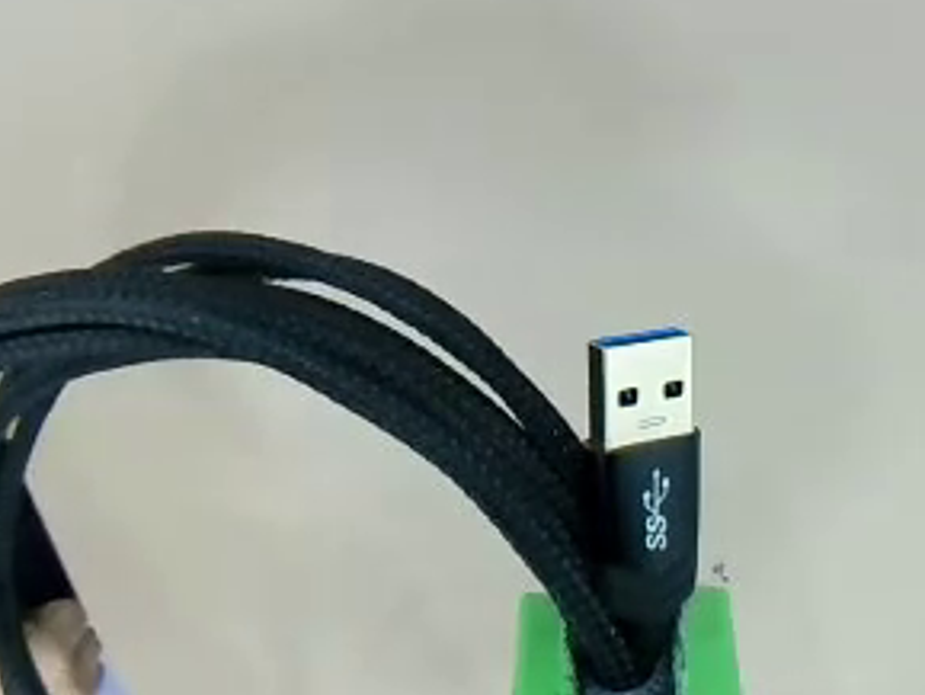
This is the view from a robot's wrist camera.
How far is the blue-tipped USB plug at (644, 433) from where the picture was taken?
Around 13.0 cm.
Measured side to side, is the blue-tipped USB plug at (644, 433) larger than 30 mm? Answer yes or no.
no
